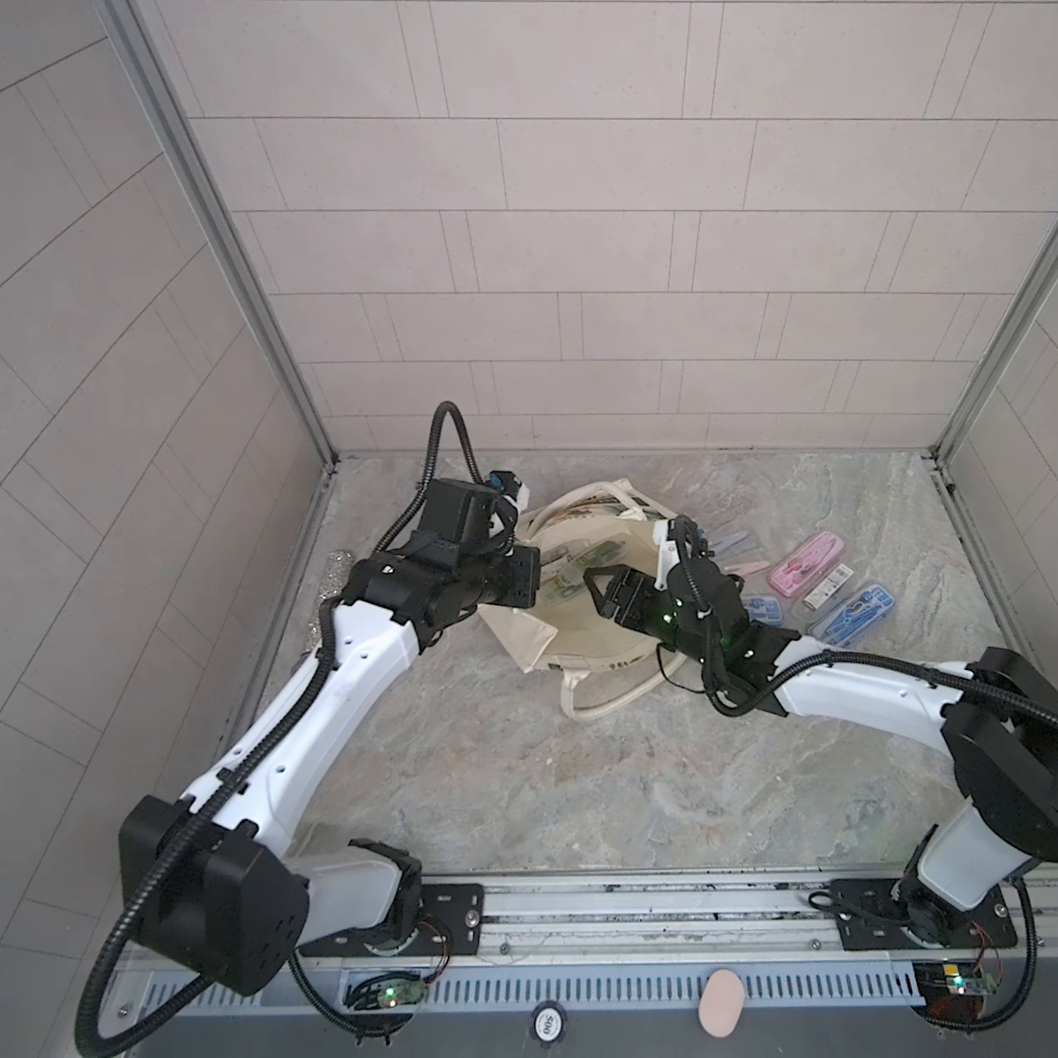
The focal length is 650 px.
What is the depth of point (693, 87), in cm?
79.5
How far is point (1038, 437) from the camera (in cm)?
100.4
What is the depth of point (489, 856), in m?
0.78
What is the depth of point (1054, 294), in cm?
96.2
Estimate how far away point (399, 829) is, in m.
0.80
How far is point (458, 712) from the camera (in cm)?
89.1
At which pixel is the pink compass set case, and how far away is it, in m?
(791, 580), 1.023 m
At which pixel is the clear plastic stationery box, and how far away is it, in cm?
(838, 577), 101.3 cm
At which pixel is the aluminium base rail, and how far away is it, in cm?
(633, 943), 72.3 cm
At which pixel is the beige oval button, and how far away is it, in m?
(723, 996), 0.675 m
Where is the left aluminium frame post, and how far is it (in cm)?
(128, 25), 72.2 cm
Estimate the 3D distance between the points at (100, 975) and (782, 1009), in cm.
64.1
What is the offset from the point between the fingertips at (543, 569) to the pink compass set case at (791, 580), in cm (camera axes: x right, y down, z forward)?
36.6, 4.1, 23.2
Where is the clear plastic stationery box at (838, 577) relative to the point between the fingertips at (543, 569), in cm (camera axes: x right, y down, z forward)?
43.6, 3.5, 22.2
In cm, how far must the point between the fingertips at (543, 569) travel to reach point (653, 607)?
14.8
